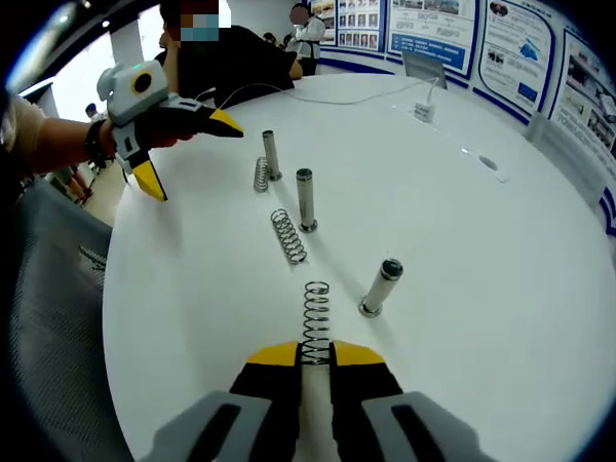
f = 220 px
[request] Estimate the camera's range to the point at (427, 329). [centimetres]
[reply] The camera is 12.8 centimetres from the point at (427, 329).
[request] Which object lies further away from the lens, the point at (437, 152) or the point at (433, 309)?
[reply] The point at (437, 152) is farther.
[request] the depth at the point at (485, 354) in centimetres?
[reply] 10.5 centimetres from the camera.
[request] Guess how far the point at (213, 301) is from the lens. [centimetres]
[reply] Looks like 15.1 centimetres.
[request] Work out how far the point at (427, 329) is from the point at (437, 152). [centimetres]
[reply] Around 27.7 centimetres.
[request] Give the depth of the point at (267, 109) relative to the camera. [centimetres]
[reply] Roughly 41.5 centimetres from the viewpoint.
